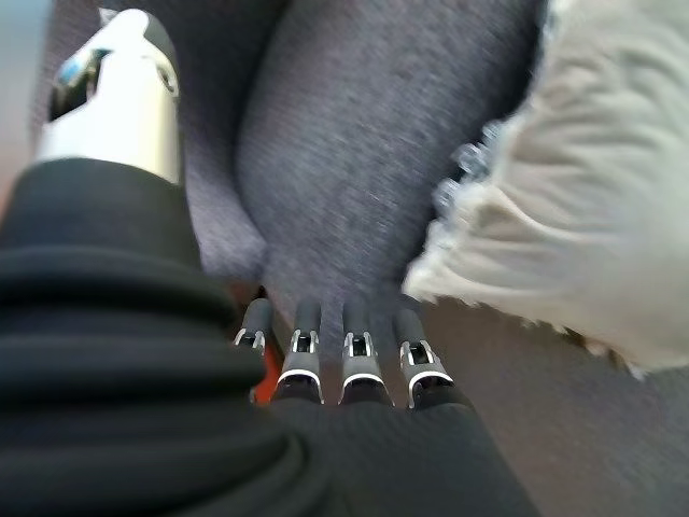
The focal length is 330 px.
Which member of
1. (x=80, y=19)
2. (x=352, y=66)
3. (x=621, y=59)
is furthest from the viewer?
(x=80, y=19)

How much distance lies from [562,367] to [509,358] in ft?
0.255

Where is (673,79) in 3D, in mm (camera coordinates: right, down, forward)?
(266, -119, 258)

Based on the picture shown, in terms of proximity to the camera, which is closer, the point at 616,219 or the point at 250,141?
the point at 616,219

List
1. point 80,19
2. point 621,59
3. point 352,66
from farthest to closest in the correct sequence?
point 80,19 → point 352,66 → point 621,59

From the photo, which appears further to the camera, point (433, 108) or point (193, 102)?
point (193, 102)

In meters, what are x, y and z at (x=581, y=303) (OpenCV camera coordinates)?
(0.253, 0.065, 0.333)

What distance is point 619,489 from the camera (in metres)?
0.468

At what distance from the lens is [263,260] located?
1.696ft

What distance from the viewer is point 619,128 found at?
0.268 meters

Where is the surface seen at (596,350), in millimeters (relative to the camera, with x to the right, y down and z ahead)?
(421, 174, 524)

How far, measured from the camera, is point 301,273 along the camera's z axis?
1.396 ft

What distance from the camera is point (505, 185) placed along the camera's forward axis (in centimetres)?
30.4

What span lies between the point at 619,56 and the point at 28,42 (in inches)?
40.09

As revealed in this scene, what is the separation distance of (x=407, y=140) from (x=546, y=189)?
0.438 feet

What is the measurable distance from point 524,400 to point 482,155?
46.4cm

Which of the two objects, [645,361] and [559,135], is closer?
[559,135]

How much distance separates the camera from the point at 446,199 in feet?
1.189

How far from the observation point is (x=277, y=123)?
1.902 feet

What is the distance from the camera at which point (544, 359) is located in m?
0.573

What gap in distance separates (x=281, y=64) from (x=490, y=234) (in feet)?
1.689

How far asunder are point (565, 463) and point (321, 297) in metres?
0.476

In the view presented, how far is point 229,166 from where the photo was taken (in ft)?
2.302
